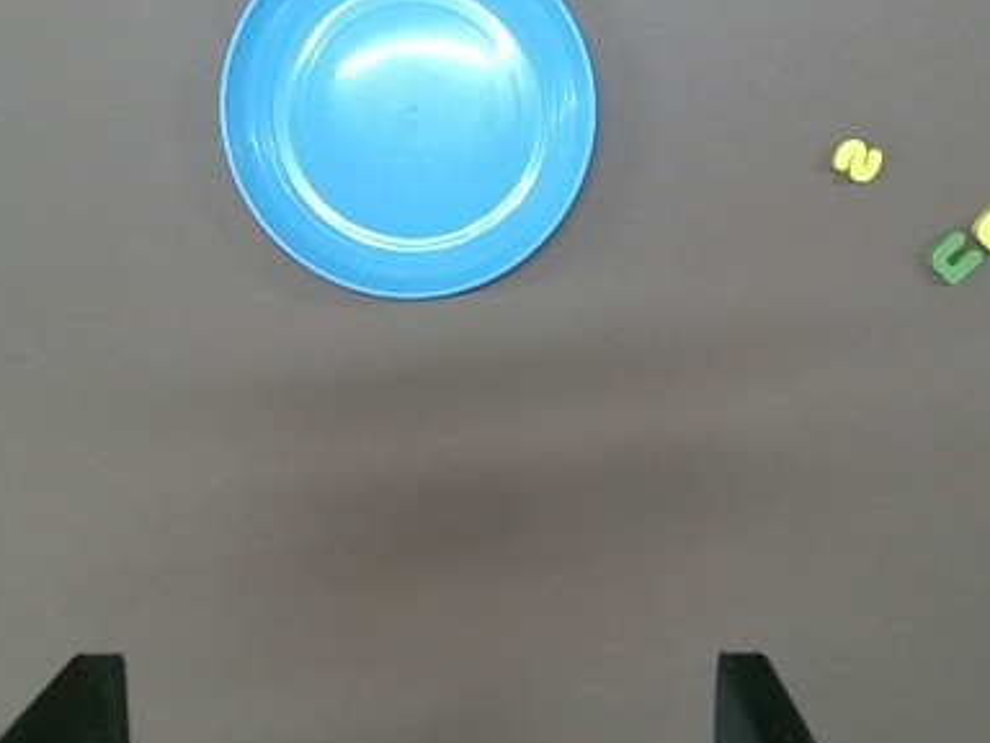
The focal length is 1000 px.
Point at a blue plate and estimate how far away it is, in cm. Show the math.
Location: (408, 78)
Edges: (220, 108), (594, 108)
Size in the image = 594 - 220 = 374 px
Physical size ≈ 19.8 cm
Depth = focal length × physical size / size in the image = 1000 × 19.8 / 374 = 52.9 cm
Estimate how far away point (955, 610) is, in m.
0.590
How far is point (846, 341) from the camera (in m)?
0.566
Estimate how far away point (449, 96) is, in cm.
54.3
